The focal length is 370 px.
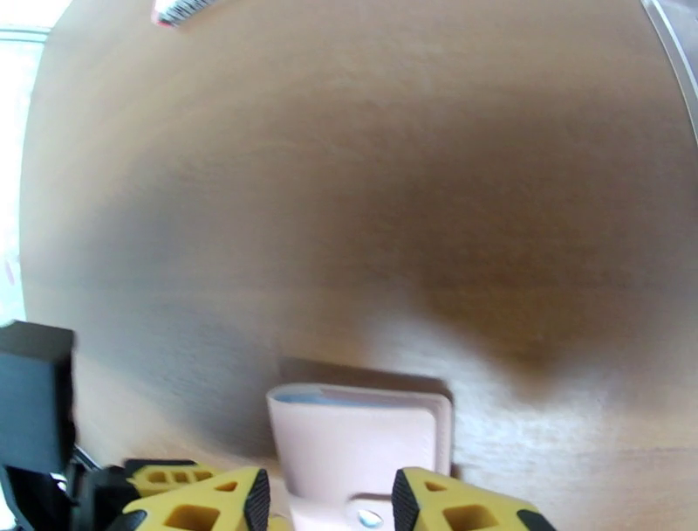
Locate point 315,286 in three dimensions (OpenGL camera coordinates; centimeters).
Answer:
(-1.1, 0.2, -15.4)

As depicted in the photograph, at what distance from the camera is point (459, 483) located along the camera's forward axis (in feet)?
0.245

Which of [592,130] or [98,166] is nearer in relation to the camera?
[592,130]

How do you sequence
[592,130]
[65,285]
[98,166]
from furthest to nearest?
[65,285] > [98,166] > [592,130]

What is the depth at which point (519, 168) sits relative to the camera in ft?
0.362

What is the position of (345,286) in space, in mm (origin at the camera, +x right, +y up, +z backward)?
(2, 2, -148)

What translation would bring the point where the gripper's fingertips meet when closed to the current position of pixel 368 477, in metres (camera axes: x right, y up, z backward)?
(0.009, -0.026, -0.046)

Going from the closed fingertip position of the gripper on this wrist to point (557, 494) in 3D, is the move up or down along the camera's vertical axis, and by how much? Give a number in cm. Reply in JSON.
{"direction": "down", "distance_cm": 3.8}

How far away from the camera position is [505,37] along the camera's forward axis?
10.1 centimetres

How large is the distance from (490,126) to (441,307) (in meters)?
0.069

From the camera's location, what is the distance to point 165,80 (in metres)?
0.183

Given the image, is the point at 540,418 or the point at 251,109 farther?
the point at 251,109

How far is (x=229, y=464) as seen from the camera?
7.95 inches

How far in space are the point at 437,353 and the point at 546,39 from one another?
5.15 inches

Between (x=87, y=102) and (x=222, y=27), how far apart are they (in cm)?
18.8

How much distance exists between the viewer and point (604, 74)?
0.283 feet

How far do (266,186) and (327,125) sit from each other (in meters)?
0.039

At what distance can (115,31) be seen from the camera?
0.214 meters

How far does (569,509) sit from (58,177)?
481mm

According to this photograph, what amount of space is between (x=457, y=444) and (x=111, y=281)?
0.824 feet

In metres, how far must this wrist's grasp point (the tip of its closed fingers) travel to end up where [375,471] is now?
0.051

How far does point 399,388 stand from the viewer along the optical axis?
0.471ft

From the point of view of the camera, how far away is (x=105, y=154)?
224 millimetres

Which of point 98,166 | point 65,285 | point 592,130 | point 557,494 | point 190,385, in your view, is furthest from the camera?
point 65,285

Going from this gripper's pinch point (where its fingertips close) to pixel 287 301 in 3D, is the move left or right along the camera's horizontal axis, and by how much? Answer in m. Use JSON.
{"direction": "left", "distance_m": 0.026}

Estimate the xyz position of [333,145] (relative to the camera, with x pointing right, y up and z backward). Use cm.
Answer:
(-0.3, 5.9, -14.1)

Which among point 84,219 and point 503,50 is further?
point 84,219
